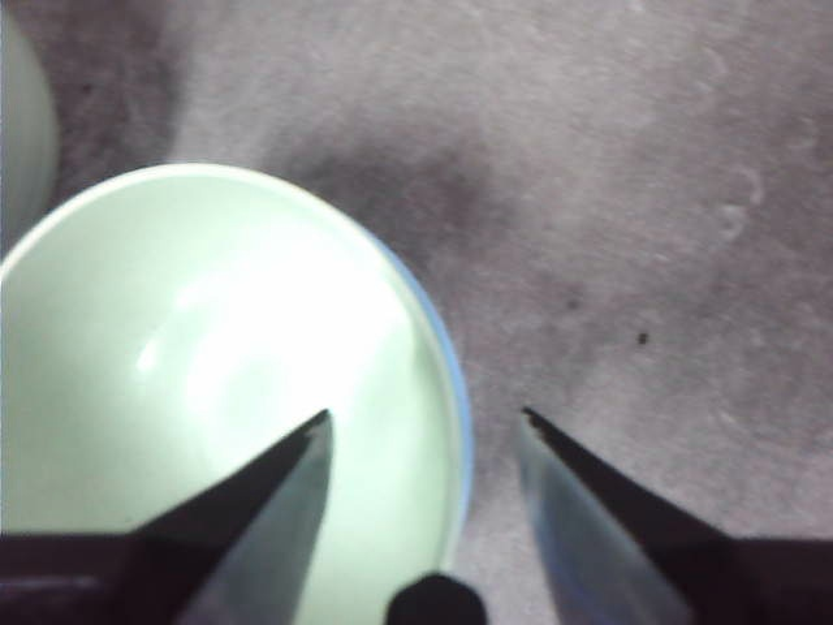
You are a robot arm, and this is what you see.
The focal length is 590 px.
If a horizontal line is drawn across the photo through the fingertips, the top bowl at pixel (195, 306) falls above it.
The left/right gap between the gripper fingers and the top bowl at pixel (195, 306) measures 7.7 centimetres to the left.
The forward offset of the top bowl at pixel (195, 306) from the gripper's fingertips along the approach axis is 6.8 centimetres.
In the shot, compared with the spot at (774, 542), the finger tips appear higher.
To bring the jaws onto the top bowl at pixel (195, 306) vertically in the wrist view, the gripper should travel 0.3 centimetres up.
